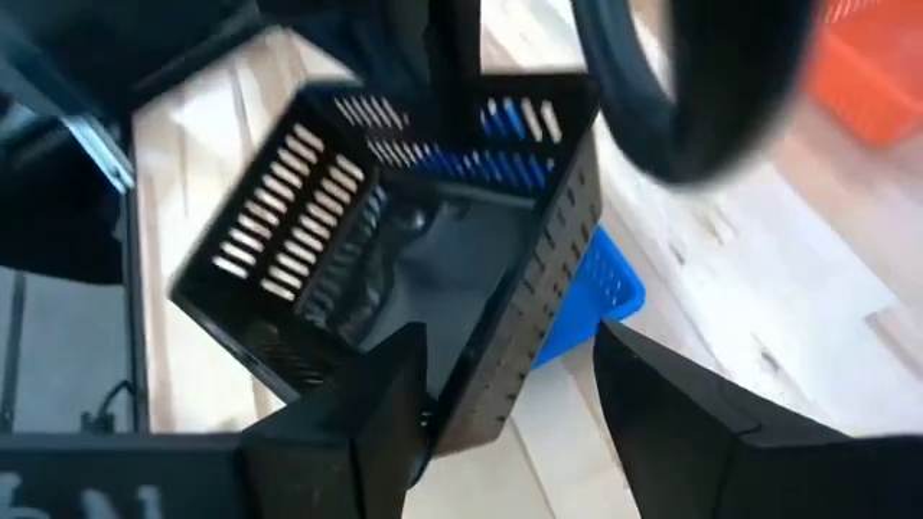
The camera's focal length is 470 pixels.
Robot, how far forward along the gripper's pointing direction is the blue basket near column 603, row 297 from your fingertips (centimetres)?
17
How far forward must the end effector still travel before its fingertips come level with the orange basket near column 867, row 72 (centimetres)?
17
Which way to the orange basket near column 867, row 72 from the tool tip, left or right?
right
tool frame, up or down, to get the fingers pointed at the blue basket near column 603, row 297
down
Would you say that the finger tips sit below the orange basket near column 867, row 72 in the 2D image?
yes
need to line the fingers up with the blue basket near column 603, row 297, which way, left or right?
right
